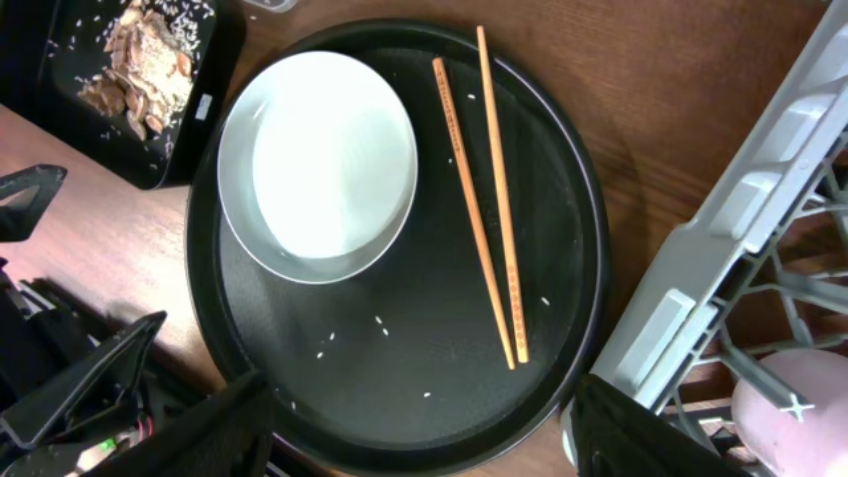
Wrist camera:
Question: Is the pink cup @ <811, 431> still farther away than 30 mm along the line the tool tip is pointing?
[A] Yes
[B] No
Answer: A

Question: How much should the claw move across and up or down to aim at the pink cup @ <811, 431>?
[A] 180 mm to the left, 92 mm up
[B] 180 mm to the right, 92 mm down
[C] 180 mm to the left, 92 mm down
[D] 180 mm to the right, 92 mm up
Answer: B

